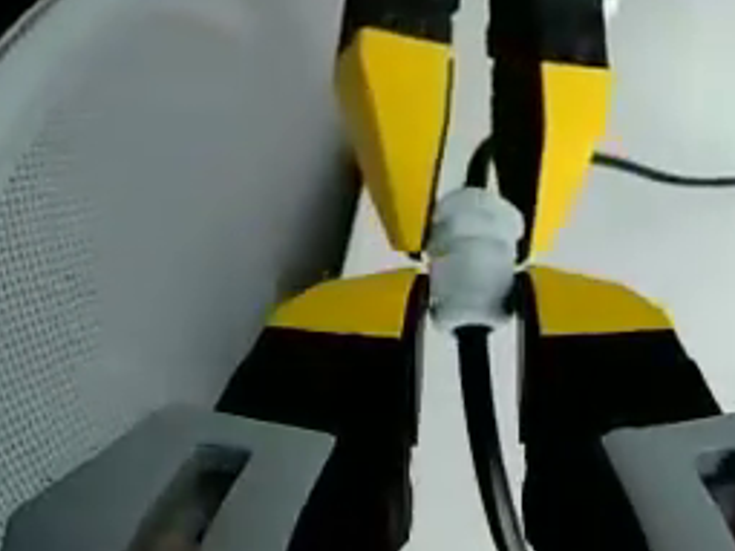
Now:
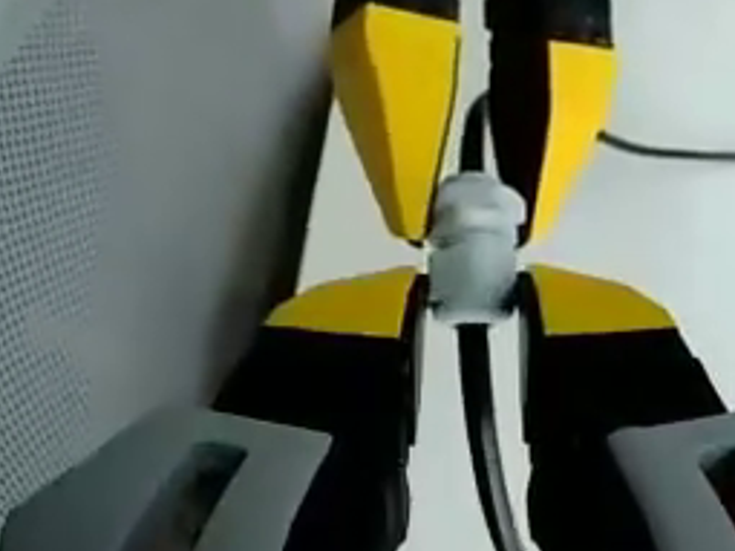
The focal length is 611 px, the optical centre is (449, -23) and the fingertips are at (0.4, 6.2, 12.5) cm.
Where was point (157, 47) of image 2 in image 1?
[200, 92]
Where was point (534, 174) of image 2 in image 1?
[533, 190]
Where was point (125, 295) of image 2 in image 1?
[166, 315]
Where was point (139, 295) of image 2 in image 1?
[180, 315]
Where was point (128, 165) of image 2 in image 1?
[171, 199]
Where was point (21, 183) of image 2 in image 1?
[70, 215]
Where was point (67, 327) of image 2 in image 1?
[108, 342]
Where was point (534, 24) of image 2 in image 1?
[530, 48]
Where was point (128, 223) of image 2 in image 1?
[170, 250]
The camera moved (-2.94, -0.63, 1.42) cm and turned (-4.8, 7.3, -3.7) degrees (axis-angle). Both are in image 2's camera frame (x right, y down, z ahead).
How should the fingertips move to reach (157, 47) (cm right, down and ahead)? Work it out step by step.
Same point in image 1: (200, 92)
Lens distortion: too large to triangulate
Depth ≈ 25.6 cm
Right of the camera ≈ -13.4 cm
Down from the camera ≈ 3.2 cm
Offset = (right, down, depth) − fingertips = (-13.4, 3.2, 25.6) − (0.4, 6.2, 12.5) = (-13.8, -3.0, 13.1) cm
Would closing now pinch that exact spot? no
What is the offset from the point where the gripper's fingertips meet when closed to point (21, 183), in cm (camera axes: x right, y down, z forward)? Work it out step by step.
Same point in image 1: (70, 215)
Lens distortion: too large to triangulate
Depth ≈ 17.5 cm
Right of the camera ≈ -15.7 cm
Down from the camera ≈ 7.6 cm
Offset = (right, down, depth) − fingertips = (-15.7, 7.6, 17.5) − (0.4, 6.2, 12.5) = (-16.1, 1.4, 5.0) cm
Would closing now pinch that exact spot? no
